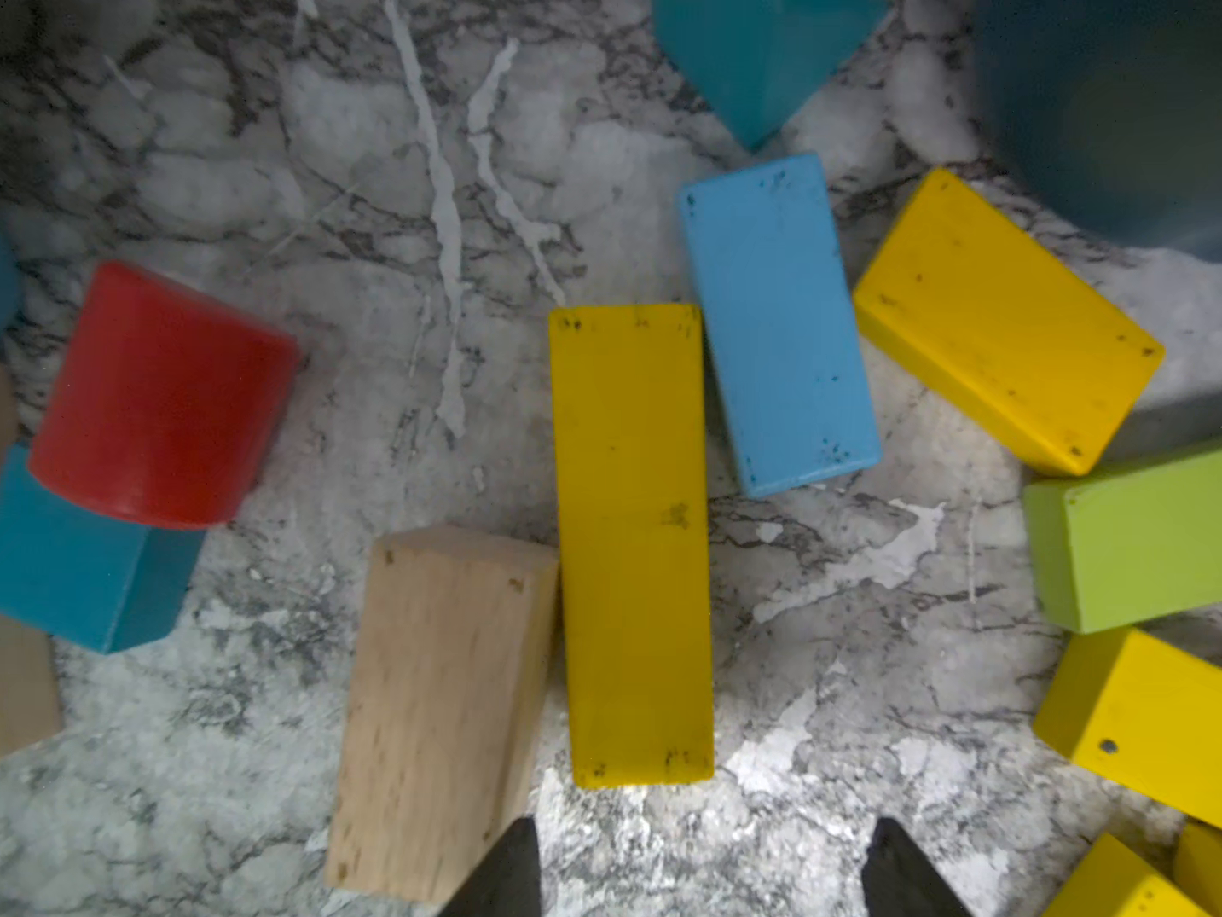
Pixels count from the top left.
**What's the minimum gripper opening that fits around the yellow bar at column 628, row 364? [m]**
About 0.028 m

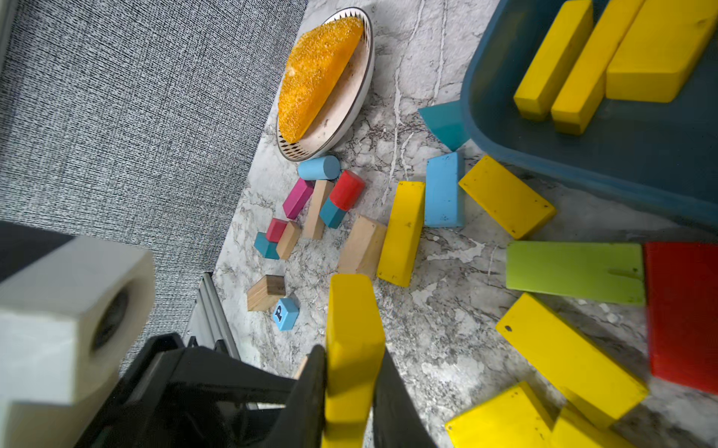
**What's the minimum gripper opening that fits around the long yellow bar at column 592, row 380? [m]**
About 0.030 m

